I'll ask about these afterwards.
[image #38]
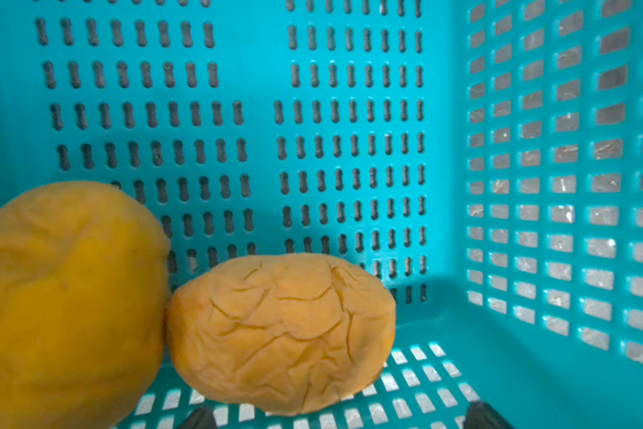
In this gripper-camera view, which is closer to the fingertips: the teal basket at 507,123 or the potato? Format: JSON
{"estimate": "potato"}
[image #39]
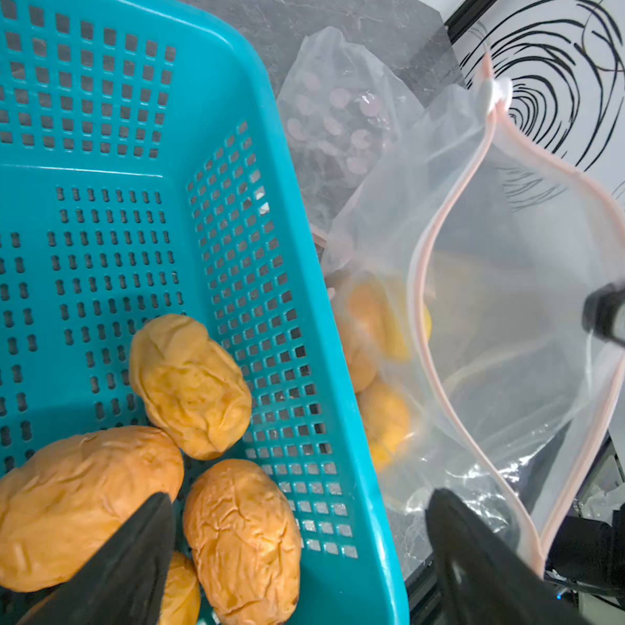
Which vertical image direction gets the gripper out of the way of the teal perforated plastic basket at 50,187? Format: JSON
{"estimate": "down"}
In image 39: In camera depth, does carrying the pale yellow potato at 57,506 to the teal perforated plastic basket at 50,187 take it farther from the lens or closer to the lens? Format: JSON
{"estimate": "farther"}
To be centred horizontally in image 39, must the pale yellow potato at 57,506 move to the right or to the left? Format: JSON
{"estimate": "right"}
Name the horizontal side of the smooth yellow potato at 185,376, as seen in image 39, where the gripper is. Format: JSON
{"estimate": "right"}
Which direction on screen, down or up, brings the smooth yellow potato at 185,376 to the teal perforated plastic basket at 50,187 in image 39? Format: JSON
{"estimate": "up"}
